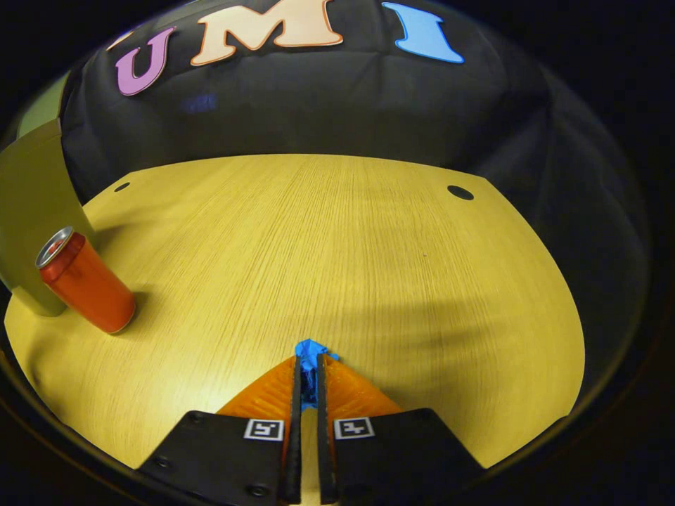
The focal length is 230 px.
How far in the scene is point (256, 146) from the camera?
19.88 inches

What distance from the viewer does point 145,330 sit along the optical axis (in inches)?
5.96

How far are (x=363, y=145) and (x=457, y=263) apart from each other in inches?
15.88

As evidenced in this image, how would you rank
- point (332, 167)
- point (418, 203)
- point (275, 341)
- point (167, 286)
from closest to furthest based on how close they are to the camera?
point (275, 341) < point (167, 286) < point (418, 203) < point (332, 167)

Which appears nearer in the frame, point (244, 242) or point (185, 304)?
point (185, 304)

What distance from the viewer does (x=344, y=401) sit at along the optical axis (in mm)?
84

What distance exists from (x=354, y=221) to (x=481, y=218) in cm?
24.5

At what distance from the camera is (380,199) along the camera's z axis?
35.5 cm

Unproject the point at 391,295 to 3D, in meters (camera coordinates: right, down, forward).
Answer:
(0.054, 0.047, 0.215)

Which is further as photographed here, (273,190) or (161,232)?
(273,190)

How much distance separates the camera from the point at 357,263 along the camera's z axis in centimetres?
24.6

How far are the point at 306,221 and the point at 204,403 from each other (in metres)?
0.270

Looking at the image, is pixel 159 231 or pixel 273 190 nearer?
pixel 159 231

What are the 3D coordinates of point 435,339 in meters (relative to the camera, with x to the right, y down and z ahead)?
(0.094, 0.089, 0.179)

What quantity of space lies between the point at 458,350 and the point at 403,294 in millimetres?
87

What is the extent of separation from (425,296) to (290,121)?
0.514 meters

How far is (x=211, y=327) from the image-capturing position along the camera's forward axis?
0.563 feet

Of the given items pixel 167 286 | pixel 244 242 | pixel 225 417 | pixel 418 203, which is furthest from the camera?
pixel 418 203

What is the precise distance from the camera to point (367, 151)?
0.507m

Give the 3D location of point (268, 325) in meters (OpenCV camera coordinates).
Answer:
(-0.059, 0.072, 0.183)

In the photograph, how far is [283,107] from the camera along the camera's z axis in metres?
0.417

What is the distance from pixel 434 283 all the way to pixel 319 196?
0.232m

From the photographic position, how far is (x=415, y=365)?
0.161 metres
